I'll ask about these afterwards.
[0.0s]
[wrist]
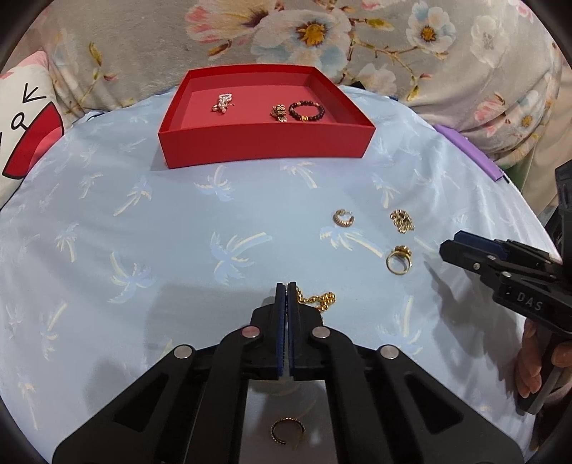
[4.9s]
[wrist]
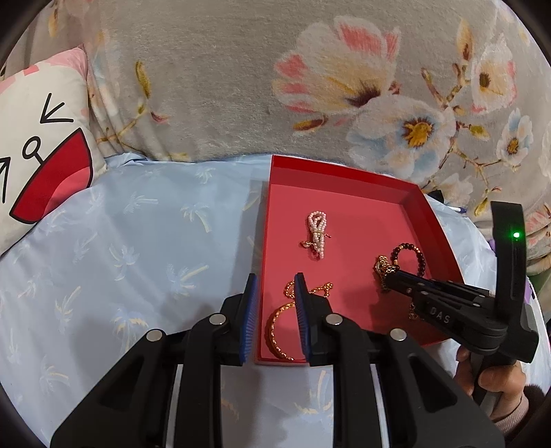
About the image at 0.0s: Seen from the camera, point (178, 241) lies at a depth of 15 cm.
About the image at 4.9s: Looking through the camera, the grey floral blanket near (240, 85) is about 27 cm away.
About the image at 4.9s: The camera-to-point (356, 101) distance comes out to 27 cm.
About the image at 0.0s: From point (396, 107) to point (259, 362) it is 53 cm.
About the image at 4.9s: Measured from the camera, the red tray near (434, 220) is 24 cm away.
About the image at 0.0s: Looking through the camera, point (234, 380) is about 5 cm away.
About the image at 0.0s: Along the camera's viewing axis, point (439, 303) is 14 cm out.
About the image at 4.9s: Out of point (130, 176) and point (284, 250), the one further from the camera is point (130, 176).
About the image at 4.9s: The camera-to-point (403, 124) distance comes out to 29 cm.
